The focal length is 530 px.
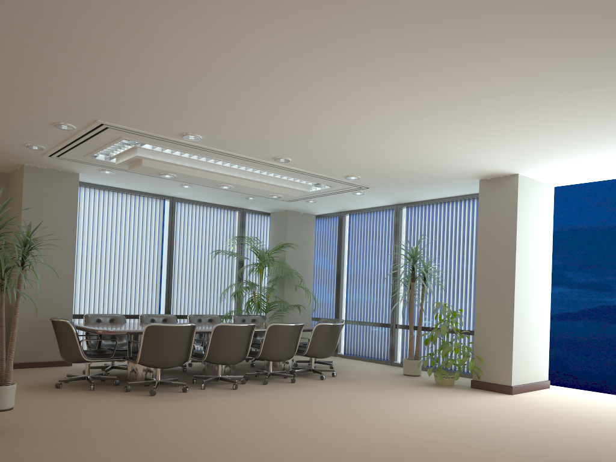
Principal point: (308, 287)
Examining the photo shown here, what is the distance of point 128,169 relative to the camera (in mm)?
7248

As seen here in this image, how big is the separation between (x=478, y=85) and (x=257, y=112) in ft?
6.87

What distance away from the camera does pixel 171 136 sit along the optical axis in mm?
6204

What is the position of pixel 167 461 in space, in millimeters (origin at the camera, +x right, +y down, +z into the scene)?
(-1020, 1265, 3851)

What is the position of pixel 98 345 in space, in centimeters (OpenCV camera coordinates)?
(-290, 81, 735)

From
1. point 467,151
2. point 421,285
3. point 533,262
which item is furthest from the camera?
point 421,285

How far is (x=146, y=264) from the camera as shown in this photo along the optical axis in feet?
32.6

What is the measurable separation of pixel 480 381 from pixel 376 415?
8.63 ft

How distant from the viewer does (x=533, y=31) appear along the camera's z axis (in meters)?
3.50

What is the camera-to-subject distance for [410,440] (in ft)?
15.4

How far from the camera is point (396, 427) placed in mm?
5156

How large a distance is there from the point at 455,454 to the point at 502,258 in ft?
12.8

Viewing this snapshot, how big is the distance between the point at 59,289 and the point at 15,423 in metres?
3.86

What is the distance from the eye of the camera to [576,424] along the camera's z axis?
5.59 meters

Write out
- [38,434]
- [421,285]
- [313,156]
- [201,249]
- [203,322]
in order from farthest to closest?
[201,249] > [421,285] > [203,322] > [313,156] > [38,434]

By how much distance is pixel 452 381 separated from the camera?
7.79 metres

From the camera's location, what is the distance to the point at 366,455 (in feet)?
13.7

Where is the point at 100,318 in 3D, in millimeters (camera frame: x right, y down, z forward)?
(-3093, 463, 7895)

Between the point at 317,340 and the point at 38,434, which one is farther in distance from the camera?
the point at 317,340

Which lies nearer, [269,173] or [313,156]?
[313,156]

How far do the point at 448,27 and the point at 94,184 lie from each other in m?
7.34

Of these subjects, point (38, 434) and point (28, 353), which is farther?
point (28, 353)

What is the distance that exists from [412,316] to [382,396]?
223 cm
